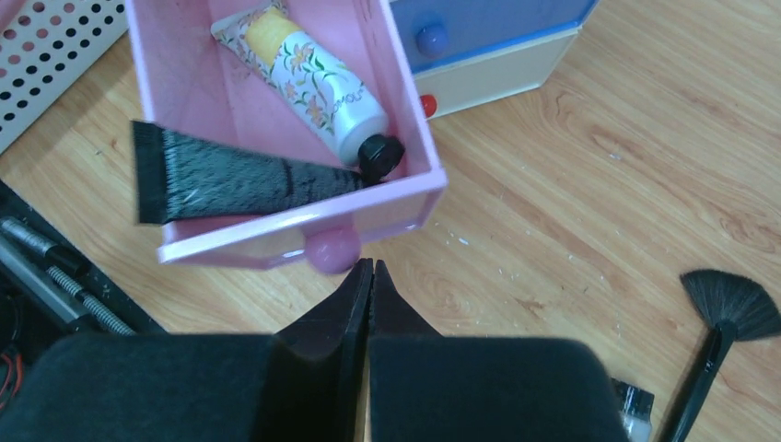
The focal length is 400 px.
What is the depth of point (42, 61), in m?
0.33
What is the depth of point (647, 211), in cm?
33.0
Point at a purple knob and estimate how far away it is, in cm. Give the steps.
Pixel: (432, 36)
Edges: (416, 40), (448, 40)
Size in the image = 448 - 416 = 32 px
Real size ≈ 1.9 cm
Depth = focal length × real size / size in the image = 400 × 1.9 / 32 = 23.8 cm
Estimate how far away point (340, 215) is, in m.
0.12
